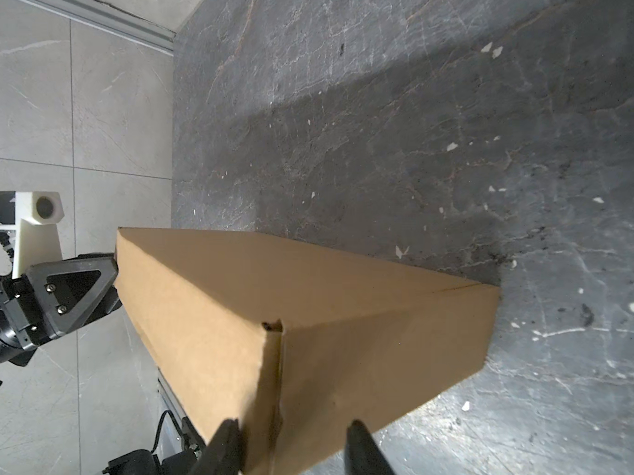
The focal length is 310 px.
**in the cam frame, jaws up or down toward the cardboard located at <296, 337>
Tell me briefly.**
Camera frame says up.

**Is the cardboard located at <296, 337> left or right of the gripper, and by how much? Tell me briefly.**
0.1 centimeters left, approximately.

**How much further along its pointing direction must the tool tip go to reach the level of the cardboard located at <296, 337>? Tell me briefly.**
Something like 0.6 centimeters.

